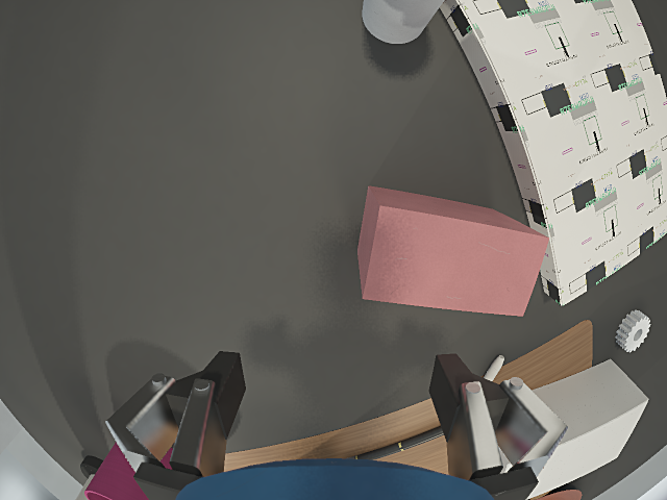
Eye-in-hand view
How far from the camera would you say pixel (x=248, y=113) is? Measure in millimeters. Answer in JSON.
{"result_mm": 162}
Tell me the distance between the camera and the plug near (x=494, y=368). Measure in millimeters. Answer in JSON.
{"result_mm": 203}
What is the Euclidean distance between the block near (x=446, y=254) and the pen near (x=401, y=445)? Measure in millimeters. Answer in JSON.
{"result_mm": 196}
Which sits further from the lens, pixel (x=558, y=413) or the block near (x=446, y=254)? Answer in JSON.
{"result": "pixel (x=558, y=413)"}
